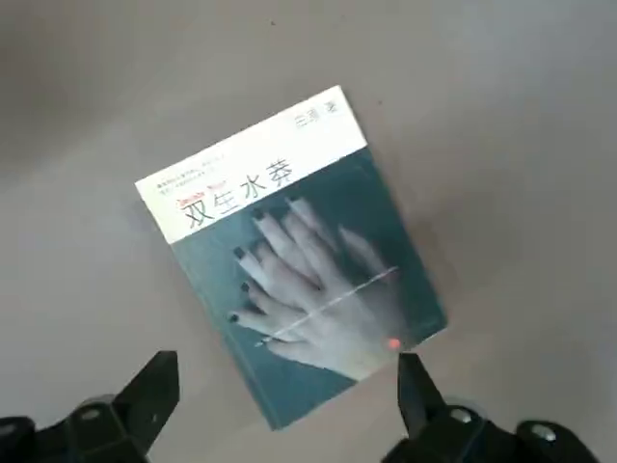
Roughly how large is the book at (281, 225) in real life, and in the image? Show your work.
True size ≈ 21.0 cm
Opposite edges: (237, 134), (357, 381)
Apparent size = √((357 − 237)² + (381 − 134)²) = 275 px
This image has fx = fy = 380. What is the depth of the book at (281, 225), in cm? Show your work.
Distance from the camera = focal length × true size / apparent size = 380 × 21.0 / 275 = 29.0 cm
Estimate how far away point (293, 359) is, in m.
0.286
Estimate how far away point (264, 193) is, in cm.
27.9
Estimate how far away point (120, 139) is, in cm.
29.1
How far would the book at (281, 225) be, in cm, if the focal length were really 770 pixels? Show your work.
Distance from the camera = focal length × true size / apparent size = 770 × 21.0 / 275 = 58.8 cm
